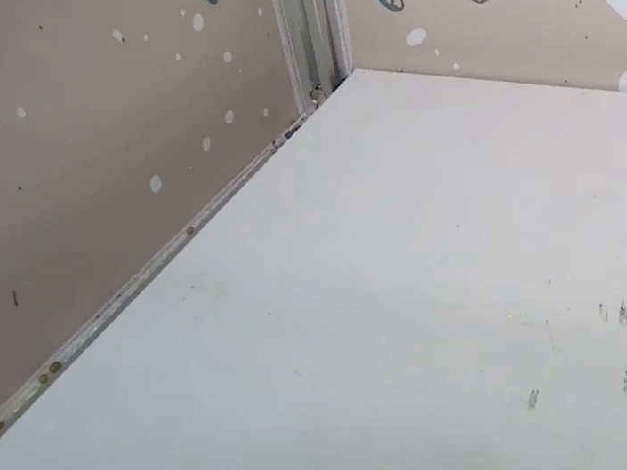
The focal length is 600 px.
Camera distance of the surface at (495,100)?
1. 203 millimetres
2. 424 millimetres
2

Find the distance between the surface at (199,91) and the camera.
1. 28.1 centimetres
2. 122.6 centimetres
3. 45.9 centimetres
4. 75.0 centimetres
3

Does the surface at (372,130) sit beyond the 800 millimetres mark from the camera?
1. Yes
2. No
2

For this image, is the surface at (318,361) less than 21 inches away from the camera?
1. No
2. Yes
2

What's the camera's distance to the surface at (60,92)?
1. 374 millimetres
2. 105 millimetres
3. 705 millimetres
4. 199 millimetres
1

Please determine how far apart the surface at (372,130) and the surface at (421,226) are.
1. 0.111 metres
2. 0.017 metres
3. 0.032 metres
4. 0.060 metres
1

